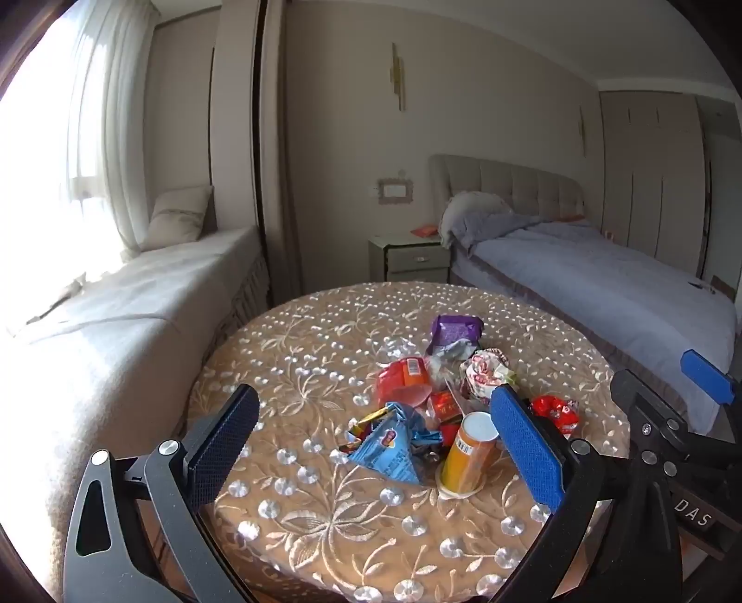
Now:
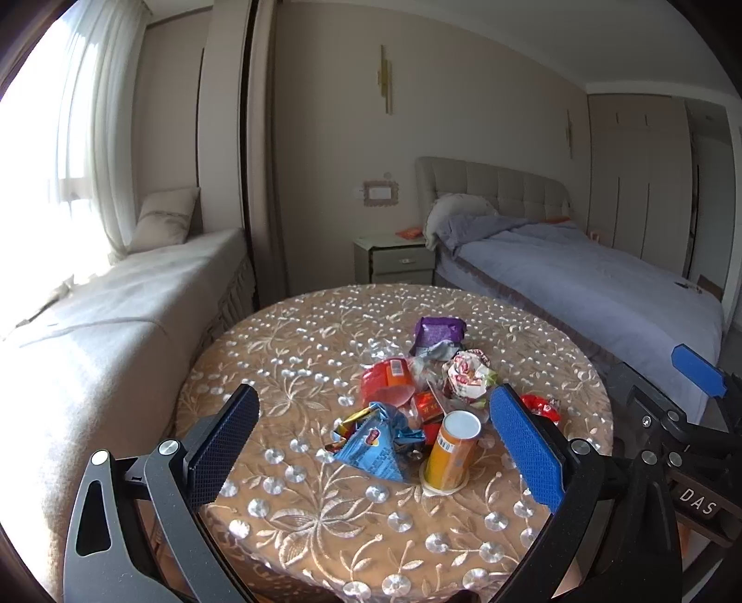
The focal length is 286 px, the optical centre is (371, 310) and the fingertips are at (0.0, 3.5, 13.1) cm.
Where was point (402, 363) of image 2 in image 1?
[419, 362]
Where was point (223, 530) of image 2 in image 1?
[232, 531]
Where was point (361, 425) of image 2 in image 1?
[376, 426]
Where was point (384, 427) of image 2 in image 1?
[401, 428]
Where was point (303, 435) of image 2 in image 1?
[316, 435]
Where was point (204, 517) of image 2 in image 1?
[211, 517]
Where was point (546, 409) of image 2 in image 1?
[565, 410]
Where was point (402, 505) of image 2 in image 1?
[417, 508]
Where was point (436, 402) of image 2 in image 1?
[454, 403]
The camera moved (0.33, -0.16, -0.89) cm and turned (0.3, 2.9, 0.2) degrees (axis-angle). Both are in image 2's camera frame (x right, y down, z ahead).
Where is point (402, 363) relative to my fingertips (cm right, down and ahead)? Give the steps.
Same point in image 1: (419, 362)
Lens distortion: small
Without the rotation = (419, 362) rotated by (-0.3, -2.9, -0.2) degrees = (404, 363)
Disparity in x = 404 - 402 = 2 px, too small to triangulate
Depth ≈ 39.2 cm
Right of the camera = (x - centre x) × depth / focal length = (402 - 371) × 39.2 / 286 = 4.2 cm
Down from the camera = (y - centre y) × depth / focal length = (363 - 310) × 39.2 / 286 = 7.3 cm
From the fingertips = (right, down, depth) - fingertips = (4.2, 7.3, 39.2) - (0.0, 3.5, 13.1) = (4.2, 3.8, 26.1) cm
Between the fingers? no
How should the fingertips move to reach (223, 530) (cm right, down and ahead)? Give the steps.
Same point in image 1: (232, 531)
Lens distortion: too large to triangulate
Depth ≈ 19.4 cm
Right of the camera ≈ -15.0 cm
Down from the camera ≈ 22.2 cm
From the fingertips = (right, down, depth) - fingertips = (-15.0, 22.2, 19.4) - (0.0, 3.5, 13.1) = (-15.0, 18.7, 6.3) cm
Between the fingers? no
